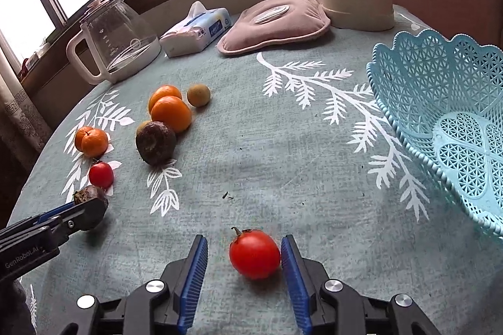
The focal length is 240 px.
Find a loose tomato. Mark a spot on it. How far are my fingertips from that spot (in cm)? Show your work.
Where the fingertips would meet: pixel (244, 248), depth ≈ 12.9 cm
Loose tomato: pixel (254, 254), depth ≈ 11.2 cm
Forward = object depth - fingertip depth = 11.2 - 12.9 = -1.7 cm
Right of the fingertips ≈ 0.5 cm
Down from the fingertips ≈ -0.2 cm
Distance = √(forward² + right² + down²) = √((-1.7)² + 0.5² + (-0.2)²) = 1.8 cm
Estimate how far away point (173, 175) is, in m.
0.200
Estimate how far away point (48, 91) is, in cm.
70.4
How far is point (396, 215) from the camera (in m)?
0.118
